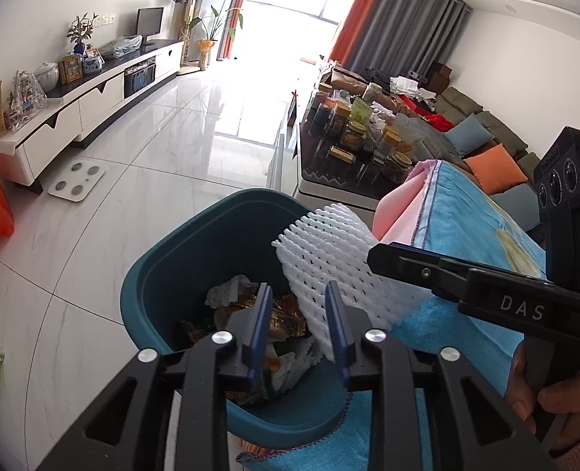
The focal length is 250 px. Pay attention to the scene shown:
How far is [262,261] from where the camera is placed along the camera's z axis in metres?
0.291

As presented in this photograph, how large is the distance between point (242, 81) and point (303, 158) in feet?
6.993

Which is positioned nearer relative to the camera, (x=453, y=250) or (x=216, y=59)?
(x=453, y=250)

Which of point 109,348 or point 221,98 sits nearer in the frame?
point 109,348

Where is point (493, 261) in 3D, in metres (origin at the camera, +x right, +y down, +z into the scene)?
(0.249, 0.035, 0.231)

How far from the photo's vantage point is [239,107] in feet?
6.176

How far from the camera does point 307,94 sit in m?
1.228

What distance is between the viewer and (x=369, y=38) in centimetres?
240.6

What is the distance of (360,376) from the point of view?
2.46 inches

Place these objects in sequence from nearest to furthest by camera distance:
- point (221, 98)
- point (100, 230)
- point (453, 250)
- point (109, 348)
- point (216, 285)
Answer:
point (453, 250)
point (216, 285)
point (109, 348)
point (100, 230)
point (221, 98)

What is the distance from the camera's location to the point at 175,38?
1.915m

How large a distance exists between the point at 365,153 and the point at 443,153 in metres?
1.016

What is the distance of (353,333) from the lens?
3.17 inches

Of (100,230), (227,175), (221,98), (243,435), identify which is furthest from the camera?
(221,98)

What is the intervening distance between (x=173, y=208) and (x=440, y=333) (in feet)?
3.622

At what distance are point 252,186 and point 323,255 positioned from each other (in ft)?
3.817

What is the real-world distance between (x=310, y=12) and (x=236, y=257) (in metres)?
3.871

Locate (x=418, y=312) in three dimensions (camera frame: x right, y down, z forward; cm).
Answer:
(8.7, 5.3, 14.9)

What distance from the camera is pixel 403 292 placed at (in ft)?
0.522

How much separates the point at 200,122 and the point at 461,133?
85.00 inches

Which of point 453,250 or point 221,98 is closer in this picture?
point 453,250

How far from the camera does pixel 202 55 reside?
2.191 metres

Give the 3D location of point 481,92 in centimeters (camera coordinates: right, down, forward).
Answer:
(218.3, -162.6, 187.4)
